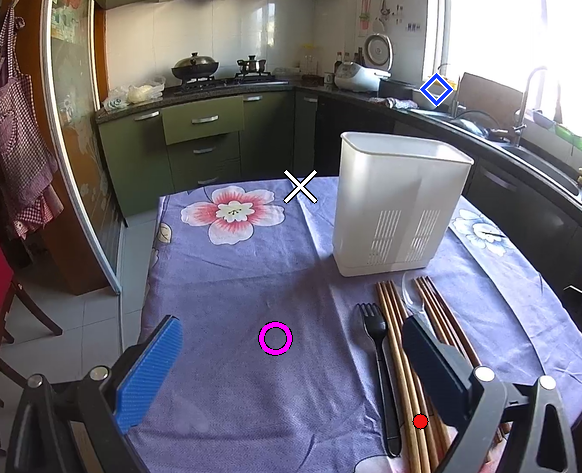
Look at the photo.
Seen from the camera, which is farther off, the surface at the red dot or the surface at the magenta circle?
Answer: surface at the magenta circle
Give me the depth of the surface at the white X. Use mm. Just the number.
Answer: 495
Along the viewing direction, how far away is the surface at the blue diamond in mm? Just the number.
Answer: 1205
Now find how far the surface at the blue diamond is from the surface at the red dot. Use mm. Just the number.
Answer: 1641
